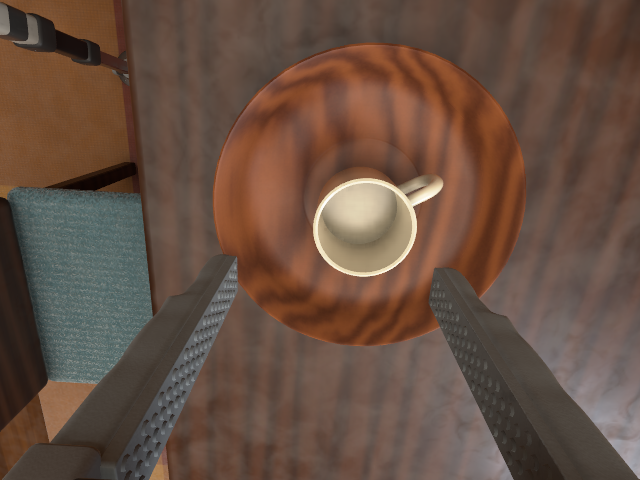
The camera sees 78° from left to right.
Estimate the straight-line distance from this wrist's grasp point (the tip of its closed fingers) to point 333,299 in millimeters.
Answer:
272

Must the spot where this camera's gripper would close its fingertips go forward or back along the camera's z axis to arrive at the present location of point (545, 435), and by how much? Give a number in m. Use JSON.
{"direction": "back", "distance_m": 0.085}

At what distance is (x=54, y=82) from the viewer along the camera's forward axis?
3.569 feet

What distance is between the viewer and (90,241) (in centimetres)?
78.9

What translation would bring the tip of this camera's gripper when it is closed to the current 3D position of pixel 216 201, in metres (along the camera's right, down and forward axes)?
(-0.099, -0.051, 0.191)

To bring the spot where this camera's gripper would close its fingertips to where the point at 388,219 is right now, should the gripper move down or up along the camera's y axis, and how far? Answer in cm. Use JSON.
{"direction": "up", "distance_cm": 3.8}

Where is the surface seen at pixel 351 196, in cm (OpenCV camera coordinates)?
(3.2, -4.5, 40.7)

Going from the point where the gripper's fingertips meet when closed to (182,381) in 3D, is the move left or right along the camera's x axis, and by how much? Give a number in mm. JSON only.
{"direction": "left", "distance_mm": 42}

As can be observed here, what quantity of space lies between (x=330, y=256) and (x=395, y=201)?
0.098m

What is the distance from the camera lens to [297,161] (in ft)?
1.301

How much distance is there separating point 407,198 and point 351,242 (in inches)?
4.09

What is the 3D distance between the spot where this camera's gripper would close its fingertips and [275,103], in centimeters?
23.2

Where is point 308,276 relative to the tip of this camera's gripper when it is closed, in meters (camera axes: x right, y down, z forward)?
(-0.018, 0.023, 0.264)

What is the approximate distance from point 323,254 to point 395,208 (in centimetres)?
10.4

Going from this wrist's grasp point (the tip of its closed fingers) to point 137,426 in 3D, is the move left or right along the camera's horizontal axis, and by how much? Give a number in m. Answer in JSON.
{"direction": "left", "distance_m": 0.042}

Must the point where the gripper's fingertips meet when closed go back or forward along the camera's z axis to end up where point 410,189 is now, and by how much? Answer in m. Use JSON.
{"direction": "forward", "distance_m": 0.219}

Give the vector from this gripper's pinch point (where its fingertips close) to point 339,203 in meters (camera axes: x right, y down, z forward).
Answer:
(0.014, -0.054, 0.242)

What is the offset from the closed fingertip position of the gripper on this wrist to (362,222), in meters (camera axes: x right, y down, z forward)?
(0.038, -0.035, 0.249)

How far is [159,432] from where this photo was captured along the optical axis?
0.291 feet

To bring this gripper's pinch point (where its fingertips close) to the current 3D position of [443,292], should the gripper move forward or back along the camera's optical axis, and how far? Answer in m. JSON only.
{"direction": "back", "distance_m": 0.019}
